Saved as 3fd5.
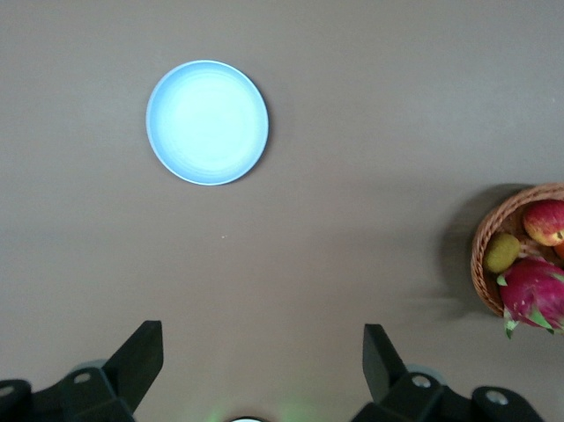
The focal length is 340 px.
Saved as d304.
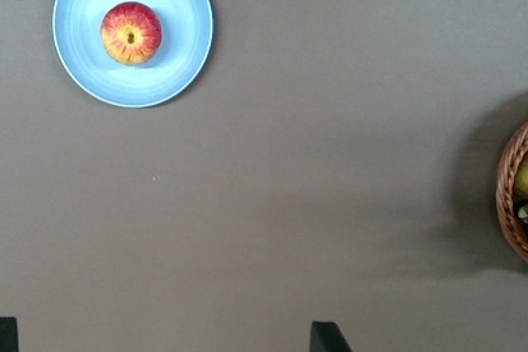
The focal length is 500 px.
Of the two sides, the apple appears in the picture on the left.
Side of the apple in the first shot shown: right.
